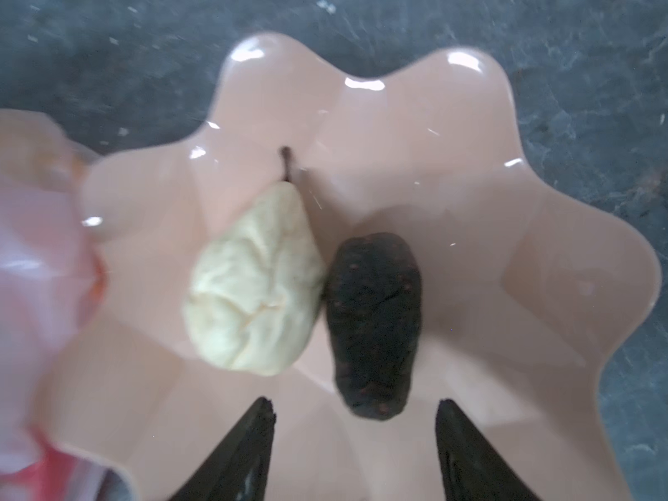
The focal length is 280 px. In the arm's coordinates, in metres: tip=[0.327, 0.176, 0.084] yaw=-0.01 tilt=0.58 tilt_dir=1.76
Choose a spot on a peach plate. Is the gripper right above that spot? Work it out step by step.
Peach plate: pixel (543, 277)
Where the gripper would land: (361, 378)
Offset right in the picture ≈ 0.084 m
Offset up in the picture ≈ 0.042 m
Picture right, in the arm's axes = (cos(yaw), sin(yaw)) = (cos(-0.01), sin(-0.01)) = (1.000, -0.010)
Picture up, in the arm's axes = (-sin(yaw), cos(yaw)) = (0.010, 1.000)
Move = offset right * picture right + offset up * picture up = 0.084 * (1.000, -0.010) + 0.042 * (0.010, 1.000) = (0.084, 0.041) m
New position = tip + move = (0.327, 0.176) + (0.084, 0.041) = (0.411, 0.217) m
Distance to move = sqrt(0.084^2 + 0.041^2) = 0.093 m
Lined up (within 0.02 m)? 0.093 >= 0.02, so no
